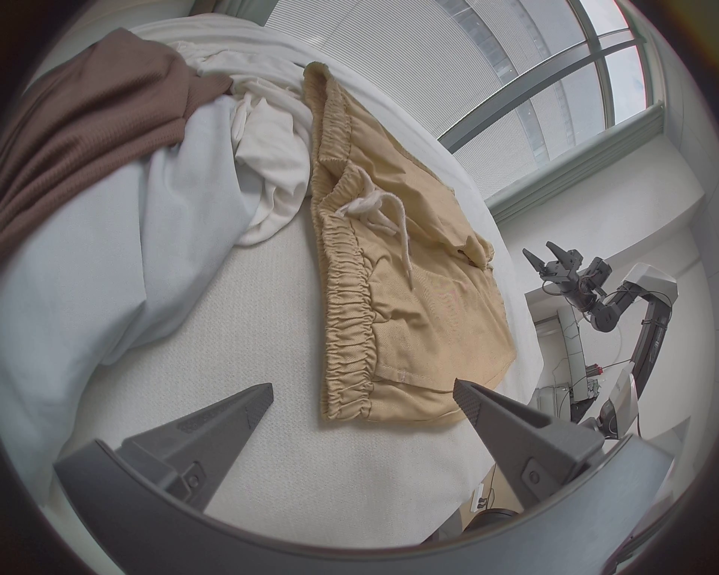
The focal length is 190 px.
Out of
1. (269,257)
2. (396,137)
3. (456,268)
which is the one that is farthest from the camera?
(396,137)

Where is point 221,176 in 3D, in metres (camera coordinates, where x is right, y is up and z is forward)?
(-0.083, 0.067, 0.091)

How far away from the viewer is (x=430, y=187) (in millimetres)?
359

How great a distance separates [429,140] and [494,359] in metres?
0.875

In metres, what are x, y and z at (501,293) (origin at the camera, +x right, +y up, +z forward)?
(0.385, -0.015, 0.450)

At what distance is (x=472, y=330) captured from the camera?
26.7 centimetres

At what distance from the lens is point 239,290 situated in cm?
10.2

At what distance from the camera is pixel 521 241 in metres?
1.532

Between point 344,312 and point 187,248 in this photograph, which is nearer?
point 187,248

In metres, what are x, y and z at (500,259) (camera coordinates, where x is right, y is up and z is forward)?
(0.529, 0.107, 0.623)

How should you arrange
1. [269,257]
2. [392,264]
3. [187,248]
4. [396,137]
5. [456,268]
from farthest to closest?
[396,137]
[456,268]
[392,264]
[269,257]
[187,248]

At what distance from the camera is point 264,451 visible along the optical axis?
0.075 metres

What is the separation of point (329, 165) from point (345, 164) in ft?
0.042

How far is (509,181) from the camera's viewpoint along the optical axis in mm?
1294

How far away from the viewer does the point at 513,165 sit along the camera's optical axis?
1.143 meters

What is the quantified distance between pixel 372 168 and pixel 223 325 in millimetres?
172

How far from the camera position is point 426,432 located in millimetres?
141

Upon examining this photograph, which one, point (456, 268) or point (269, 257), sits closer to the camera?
point (269, 257)

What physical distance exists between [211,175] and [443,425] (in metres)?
0.274

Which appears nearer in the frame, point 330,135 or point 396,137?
point 330,135

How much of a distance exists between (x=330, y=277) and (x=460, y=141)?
154.4cm

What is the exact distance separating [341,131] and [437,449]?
30.4cm

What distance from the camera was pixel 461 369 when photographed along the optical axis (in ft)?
0.692
